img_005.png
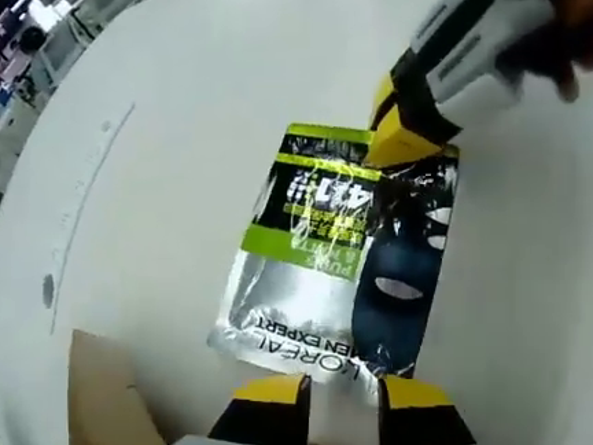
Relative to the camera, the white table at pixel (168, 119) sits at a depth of 26 cm.
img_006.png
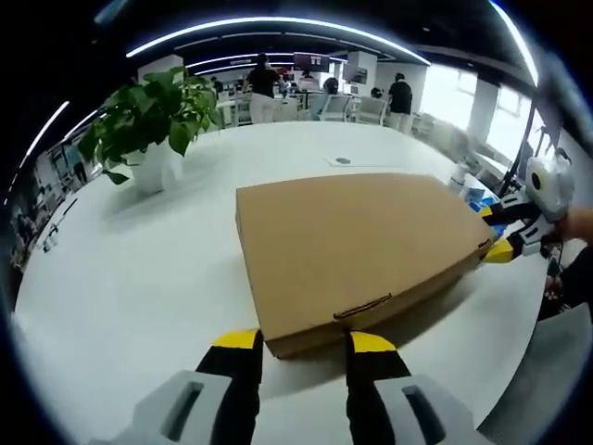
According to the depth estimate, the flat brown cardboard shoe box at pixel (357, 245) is 14 cm from the camera.
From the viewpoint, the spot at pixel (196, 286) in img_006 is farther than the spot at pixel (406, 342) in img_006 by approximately 4 cm.
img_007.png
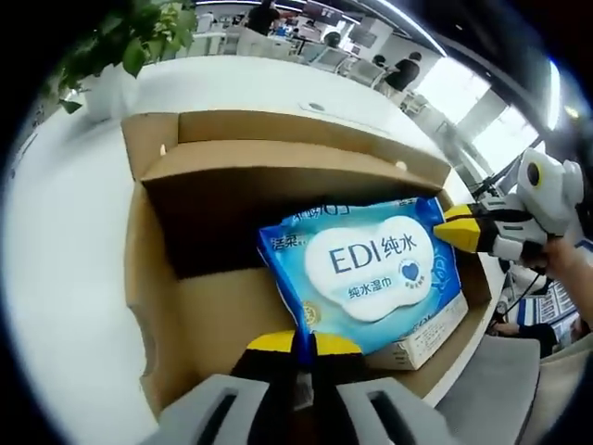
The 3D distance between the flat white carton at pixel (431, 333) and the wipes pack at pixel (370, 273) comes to 8 cm.
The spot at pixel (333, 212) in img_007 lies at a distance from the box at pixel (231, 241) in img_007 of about 8 cm.
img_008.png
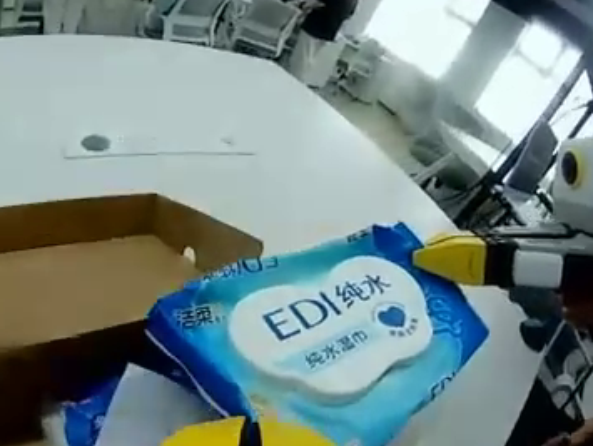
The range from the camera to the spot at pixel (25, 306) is 16 cm.
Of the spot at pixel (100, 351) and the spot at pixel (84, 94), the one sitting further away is the spot at pixel (84, 94).
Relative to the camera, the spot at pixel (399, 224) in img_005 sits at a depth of 16 cm.
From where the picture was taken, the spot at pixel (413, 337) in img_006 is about 17 cm away.
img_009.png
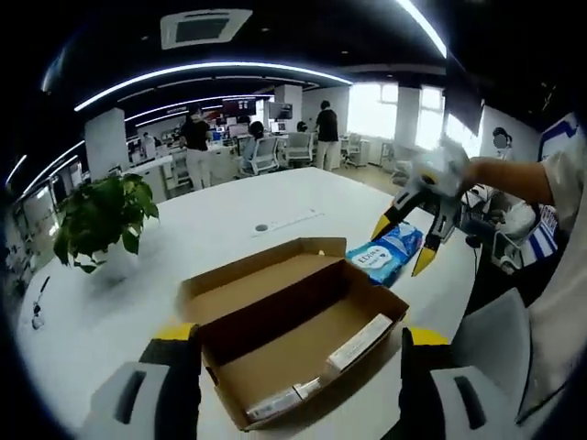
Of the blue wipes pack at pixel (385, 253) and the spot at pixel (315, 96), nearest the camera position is the blue wipes pack at pixel (385, 253).
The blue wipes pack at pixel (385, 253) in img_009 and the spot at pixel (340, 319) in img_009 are 20 cm apart.
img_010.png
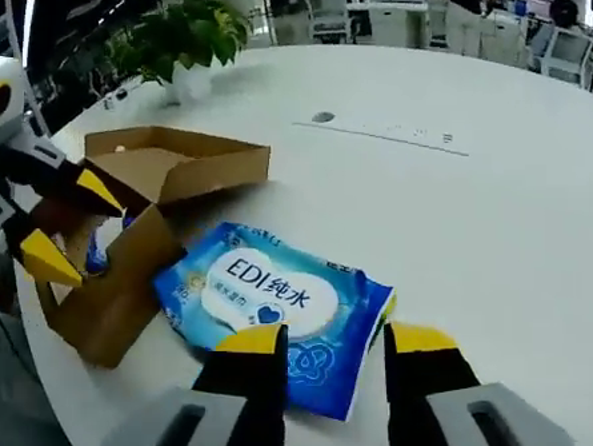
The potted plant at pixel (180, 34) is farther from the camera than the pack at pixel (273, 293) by 32 cm.
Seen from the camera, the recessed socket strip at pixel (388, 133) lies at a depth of 39 cm.
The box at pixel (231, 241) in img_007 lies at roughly 15 cm from the camera.
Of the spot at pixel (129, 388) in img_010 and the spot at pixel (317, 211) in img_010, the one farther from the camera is the spot at pixel (317, 211) in img_010.
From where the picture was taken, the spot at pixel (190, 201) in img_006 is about 34 cm away.
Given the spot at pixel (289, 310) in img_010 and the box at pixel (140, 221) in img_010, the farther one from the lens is the box at pixel (140, 221) in img_010.
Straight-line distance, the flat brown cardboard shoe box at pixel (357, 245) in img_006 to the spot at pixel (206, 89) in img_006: 53 cm.
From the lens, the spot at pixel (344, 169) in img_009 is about 406 cm away.
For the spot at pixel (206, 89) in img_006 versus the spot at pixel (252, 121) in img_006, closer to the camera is the spot at pixel (206, 89) in img_006.
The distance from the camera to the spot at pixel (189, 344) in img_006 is 16 cm.
